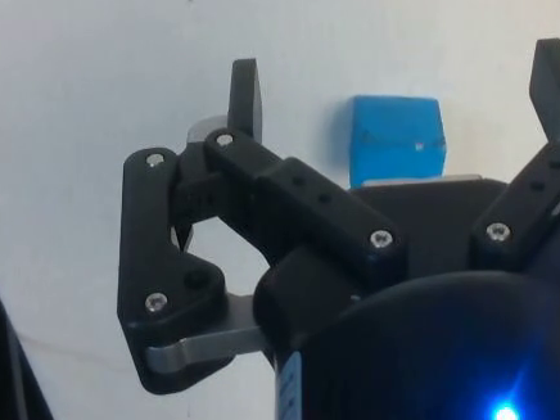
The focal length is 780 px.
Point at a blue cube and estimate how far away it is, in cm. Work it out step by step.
Pixel: (397, 134)
Edges: (351, 141), (445, 141)
Apparent size = 445 - 351 = 94 px
Actual size: about 5.2 cm
Distance from the camera = focal length * actual size / apparent size = 780 * 5.2 / 94 = 43.1 cm
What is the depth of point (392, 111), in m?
0.46
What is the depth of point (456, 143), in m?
0.49
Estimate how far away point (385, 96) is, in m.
0.47
